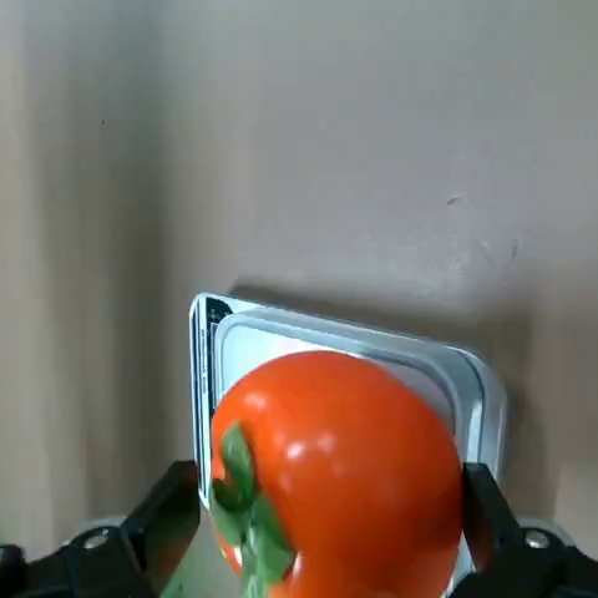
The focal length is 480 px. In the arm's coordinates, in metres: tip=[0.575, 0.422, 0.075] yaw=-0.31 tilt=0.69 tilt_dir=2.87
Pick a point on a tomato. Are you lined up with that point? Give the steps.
Tomato: pixel (334, 467)
Where the gripper would land, going straight down: (332, 470)
Error right in the picture ≈ 0.023 m
Error up in the picture ≈ 0.018 m
Picture right, in the arm's axes = (cos(yaw), sin(yaw)) = (cos(-0.31), sin(-0.31)) = (0.952, -0.305)
Picture up, in the arm's axes = (-sin(yaw), cos(yaw)) = (0.305, 0.952)
Move = error right × picture right + error up × picture up = 0.023 × (0.952, -0.305) + 0.018 × (0.305, 0.952) = (0.027, 0.010) m
New position = tip + move = (0.575, 0.422) + (0.027, 0.010) = (0.602, 0.432) m
Length of the move = √(0.027² + 0.010²) = 0.029 m
Lined up (within 0.02 m)? 0.029 ≥ 0.02, so no
